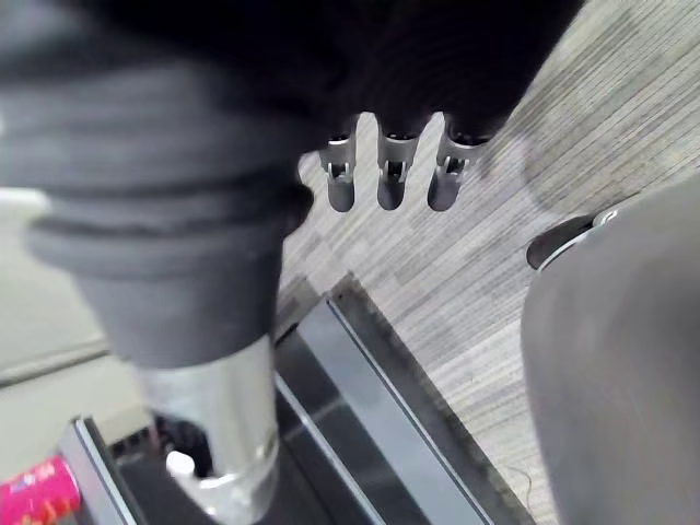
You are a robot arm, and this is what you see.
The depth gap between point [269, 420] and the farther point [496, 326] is 0.500 m.
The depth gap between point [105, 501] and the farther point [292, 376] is 0.229 m.
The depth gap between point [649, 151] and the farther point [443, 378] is 0.185 m.
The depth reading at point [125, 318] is 0.060 m.
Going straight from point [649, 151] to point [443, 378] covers 0.478 m.
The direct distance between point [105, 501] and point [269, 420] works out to 0.516 m.
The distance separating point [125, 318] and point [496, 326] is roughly 0.615 m.
